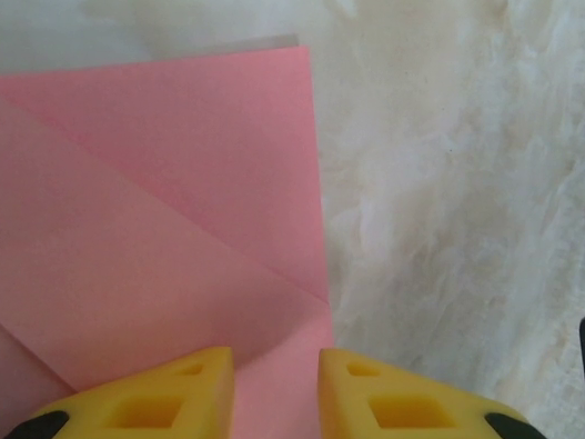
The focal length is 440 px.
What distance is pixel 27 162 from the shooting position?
0.061m

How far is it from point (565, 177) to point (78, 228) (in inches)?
9.53

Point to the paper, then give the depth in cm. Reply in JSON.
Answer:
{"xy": [147, 217], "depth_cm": 7.6}

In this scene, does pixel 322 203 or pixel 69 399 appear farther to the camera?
pixel 322 203

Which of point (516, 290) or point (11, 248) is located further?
point (516, 290)

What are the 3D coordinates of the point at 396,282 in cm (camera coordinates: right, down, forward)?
(3.2, 1.9, 13.7)

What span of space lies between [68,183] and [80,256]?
0.039ft

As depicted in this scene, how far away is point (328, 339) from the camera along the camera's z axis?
0.387 feet

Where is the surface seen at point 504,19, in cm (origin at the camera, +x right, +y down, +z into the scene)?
(7.6, -7.1, 15.7)

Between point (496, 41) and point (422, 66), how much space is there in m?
0.049

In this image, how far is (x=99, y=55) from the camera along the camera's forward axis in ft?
0.216

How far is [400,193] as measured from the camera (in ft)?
0.425

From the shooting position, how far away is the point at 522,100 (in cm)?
17.8

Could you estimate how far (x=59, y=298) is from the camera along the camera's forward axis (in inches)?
2.68

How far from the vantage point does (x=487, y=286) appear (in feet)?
0.609

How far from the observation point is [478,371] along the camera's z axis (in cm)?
19.5

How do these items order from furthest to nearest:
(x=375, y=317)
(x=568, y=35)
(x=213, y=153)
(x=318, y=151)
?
1. (x=568, y=35)
2. (x=375, y=317)
3. (x=318, y=151)
4. (x=213, y=153)

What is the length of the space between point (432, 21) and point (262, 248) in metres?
0.084
